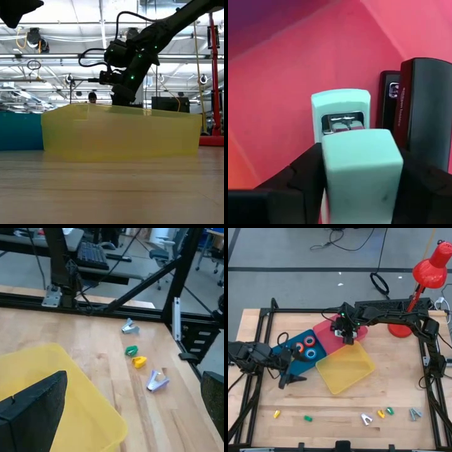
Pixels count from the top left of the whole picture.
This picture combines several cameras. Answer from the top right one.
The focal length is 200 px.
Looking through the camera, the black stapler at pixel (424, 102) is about 127 mm away.
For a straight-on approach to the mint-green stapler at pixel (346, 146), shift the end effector 5 mm left and 16 mm up.
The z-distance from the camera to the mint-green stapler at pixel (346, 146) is 79 mm.
